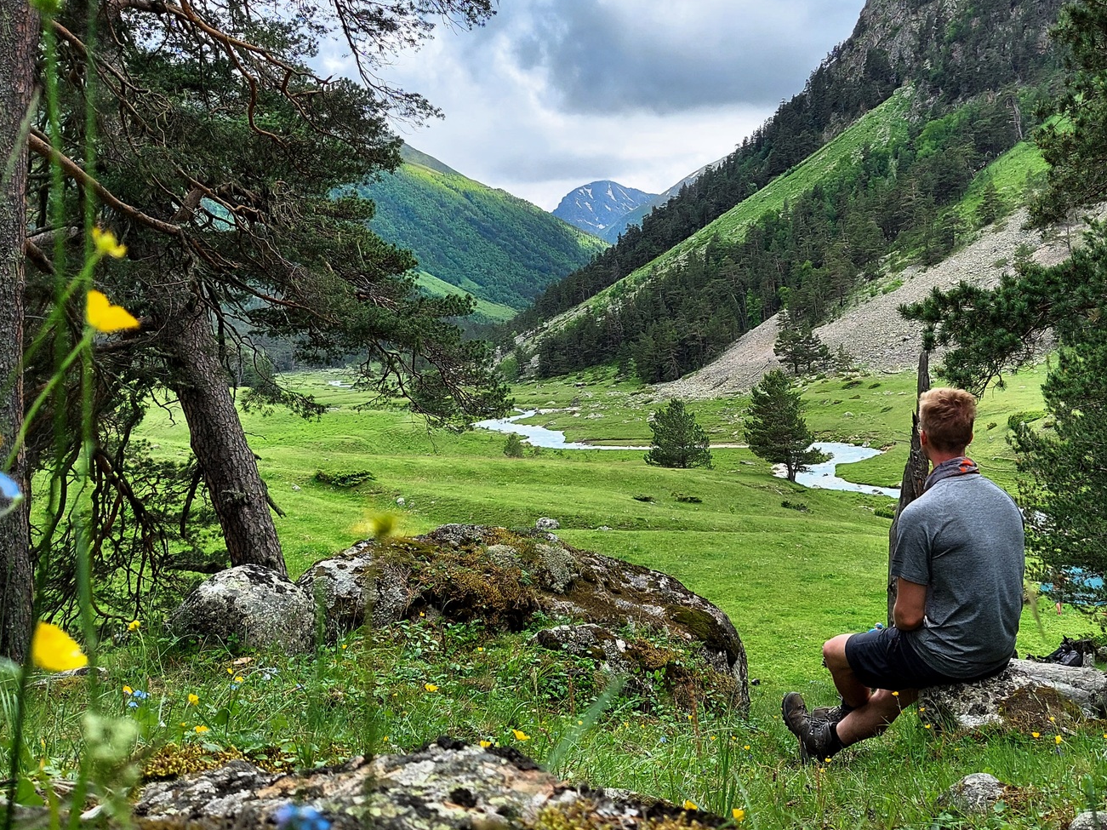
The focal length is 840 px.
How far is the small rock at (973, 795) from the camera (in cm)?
328.3
